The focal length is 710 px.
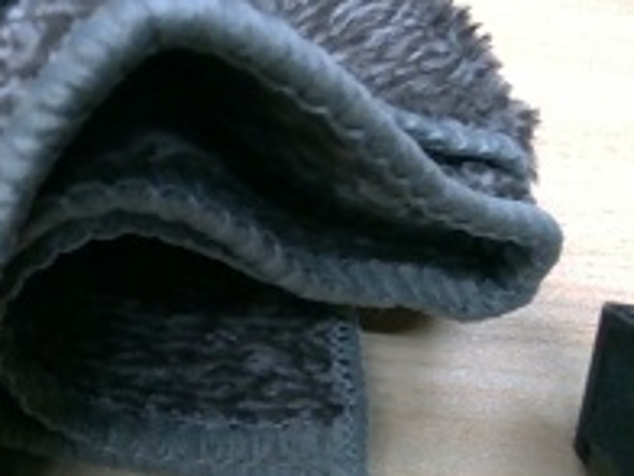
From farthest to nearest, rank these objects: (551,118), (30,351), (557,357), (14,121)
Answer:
(551,118) > (557,357) > (30,351) > (14,121)

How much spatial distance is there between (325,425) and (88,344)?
0.033m

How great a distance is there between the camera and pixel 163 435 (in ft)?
0.290

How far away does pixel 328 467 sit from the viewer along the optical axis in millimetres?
92

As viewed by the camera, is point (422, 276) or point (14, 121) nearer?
point (14, 121)

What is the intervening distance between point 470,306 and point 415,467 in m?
0.024

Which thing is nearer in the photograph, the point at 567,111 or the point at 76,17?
the point at 76,17

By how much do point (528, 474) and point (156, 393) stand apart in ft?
0.170

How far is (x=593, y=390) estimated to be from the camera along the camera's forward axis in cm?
9.0

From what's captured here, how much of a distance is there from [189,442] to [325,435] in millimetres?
18

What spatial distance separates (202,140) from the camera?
6.6 centimetres

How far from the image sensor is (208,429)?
0.295ft

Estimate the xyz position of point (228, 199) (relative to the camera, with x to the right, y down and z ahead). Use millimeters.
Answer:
(-9, -4, 68)

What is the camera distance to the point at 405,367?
0.106 meters

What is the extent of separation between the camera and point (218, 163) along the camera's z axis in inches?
2.66

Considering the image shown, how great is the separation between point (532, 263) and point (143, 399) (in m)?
0.049

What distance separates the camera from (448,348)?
10.9 centimetres

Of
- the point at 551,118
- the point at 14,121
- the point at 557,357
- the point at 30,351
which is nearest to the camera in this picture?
the point at 14,121

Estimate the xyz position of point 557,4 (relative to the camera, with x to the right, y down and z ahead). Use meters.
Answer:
(0.045, -0.045, 0.150)

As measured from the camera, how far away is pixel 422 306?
0.303ft

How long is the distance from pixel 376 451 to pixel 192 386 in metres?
0.027

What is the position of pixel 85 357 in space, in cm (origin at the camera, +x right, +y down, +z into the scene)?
(-3.0, 1.6, 8.8)
